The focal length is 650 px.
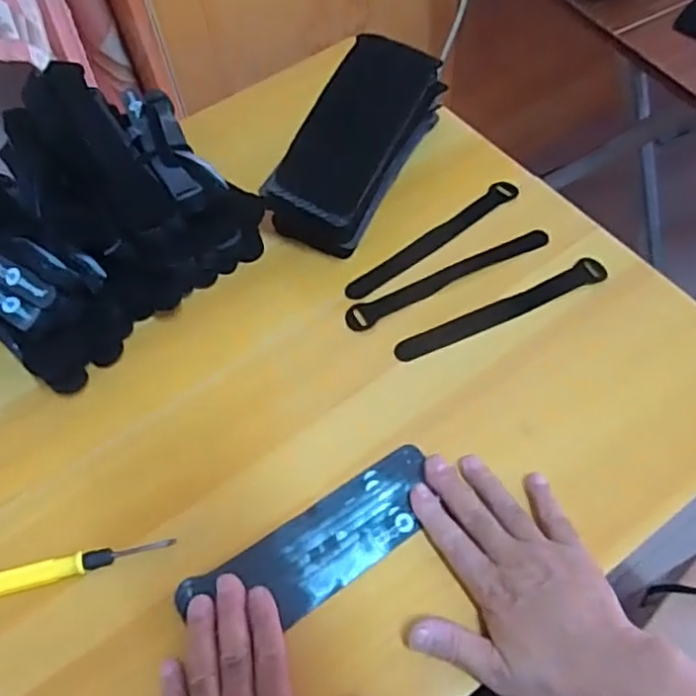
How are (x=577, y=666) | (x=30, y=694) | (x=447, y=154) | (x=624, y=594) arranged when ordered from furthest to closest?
(x=624, y=594) → (x=447, y=154) → (x=30, y=694) → (x=577, y=666)

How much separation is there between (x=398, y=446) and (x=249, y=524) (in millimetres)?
125

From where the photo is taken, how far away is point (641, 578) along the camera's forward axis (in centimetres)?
91.5

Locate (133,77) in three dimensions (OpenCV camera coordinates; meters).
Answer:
(-0.285, -0.361, 0.863)

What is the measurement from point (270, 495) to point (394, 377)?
0.443ft

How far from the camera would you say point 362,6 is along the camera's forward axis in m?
0.809

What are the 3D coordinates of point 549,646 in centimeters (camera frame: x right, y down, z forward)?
(11.7, 17.3, 38.2)

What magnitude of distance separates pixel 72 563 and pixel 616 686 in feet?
1.153

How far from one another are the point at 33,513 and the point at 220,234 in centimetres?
26.5

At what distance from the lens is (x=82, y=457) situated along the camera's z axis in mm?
507

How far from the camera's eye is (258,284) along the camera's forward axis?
1.940 ft

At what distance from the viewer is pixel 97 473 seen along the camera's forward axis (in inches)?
19.67

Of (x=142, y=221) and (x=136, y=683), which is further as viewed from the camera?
(x=142, y=221)

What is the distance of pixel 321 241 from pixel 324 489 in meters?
0.232

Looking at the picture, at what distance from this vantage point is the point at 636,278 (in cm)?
55.6

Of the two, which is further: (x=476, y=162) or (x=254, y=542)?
(x=476, y=162)

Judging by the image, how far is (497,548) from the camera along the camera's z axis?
43.2 cm

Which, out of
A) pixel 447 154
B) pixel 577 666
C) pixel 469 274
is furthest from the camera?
pixel 447 154

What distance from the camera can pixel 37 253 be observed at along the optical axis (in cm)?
48.9

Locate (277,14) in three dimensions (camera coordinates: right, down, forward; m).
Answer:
(-0.085, -0.402, 0.781)

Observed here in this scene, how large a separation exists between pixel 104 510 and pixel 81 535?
0.023m

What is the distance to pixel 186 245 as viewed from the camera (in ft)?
1.782

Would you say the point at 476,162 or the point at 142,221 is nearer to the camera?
the point at 142,221
